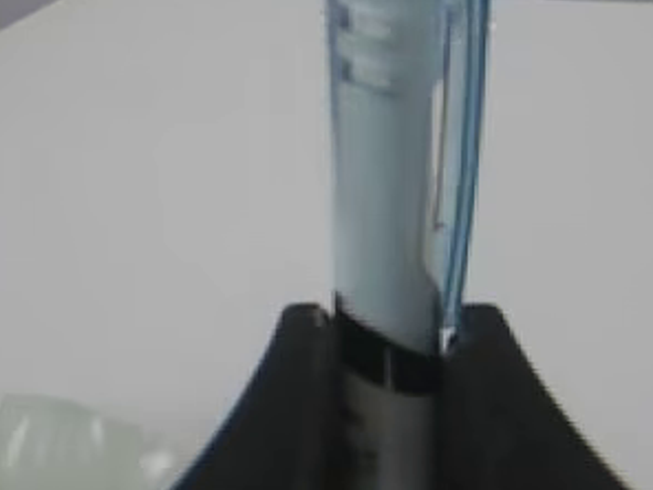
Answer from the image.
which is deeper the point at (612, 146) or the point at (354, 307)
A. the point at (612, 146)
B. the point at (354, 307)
A
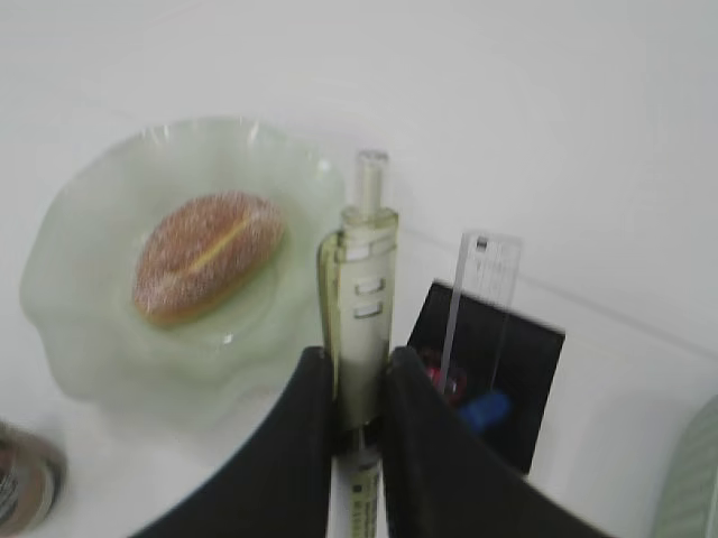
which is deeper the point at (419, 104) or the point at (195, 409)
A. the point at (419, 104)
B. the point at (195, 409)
A
